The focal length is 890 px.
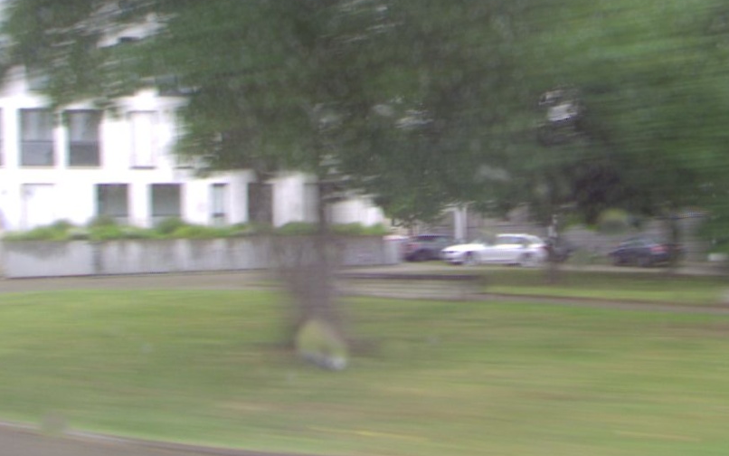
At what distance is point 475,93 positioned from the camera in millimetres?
8629

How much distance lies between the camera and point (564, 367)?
8.67 m

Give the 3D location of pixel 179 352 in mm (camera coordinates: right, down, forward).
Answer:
(-2123, 1380, 10315)

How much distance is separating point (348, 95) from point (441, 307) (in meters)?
5.94

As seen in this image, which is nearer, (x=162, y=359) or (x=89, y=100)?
(x=162, y=359)

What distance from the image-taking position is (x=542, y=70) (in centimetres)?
793

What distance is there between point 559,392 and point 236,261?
28884 mm

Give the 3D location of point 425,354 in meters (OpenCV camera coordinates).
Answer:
(0.69, 1.36, 9.92)

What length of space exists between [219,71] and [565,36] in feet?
9.03

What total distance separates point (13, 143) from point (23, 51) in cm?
3039

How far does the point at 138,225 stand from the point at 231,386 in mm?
27789

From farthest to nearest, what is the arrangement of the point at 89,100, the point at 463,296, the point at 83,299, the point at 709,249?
1. the point at 83,299
2. the point at 463,296
3. the point at 89,100
4. the point at 709,249

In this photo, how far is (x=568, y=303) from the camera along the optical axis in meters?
15.9

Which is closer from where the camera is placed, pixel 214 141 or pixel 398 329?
pixel 214 141

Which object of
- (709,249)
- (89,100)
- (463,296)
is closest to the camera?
(709,249)

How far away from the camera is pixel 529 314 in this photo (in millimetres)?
13443

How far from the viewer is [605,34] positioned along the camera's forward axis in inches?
257

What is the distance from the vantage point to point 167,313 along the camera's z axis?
15003 mm

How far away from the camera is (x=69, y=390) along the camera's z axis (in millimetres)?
8097

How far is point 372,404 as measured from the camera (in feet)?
22.5

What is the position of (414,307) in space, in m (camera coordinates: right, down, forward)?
(0.84, 1.27, 14.74)

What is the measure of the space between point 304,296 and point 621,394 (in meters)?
3.87
